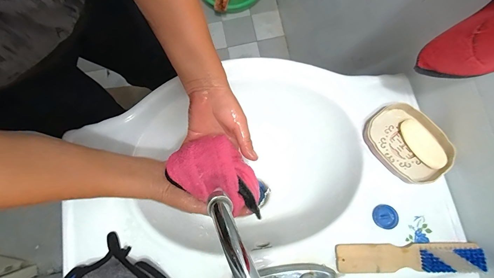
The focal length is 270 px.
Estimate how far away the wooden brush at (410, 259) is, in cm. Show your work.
Edge pixels: (336, 258), (485, 256)
Actual span parallel to the image plane ≈ 22.4 cm
Span in pixels = √((485 - 336)² + (258 - 256)²) = 149 px
Depth = focal length × actual span / span in pixels = 270 × 22.4 / 149 = 40.6 cm
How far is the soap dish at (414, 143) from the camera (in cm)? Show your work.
Edge pixels: (376, 111), (441, 176)
Actual span parallel to the image plane ≈ 15.2 cm
Span in pixels = √((441 - 376)² + (176 - 111)²) = 92 px
Depth = focal length × actual span / span in pixels = 270 × 15.2 / 92 = 44.6 cm
